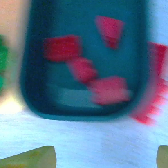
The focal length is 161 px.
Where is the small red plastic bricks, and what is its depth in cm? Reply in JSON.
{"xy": [62, 47], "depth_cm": 24.6}
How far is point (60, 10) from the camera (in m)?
0.28
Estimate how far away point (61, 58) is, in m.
0.25
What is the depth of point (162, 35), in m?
0.25
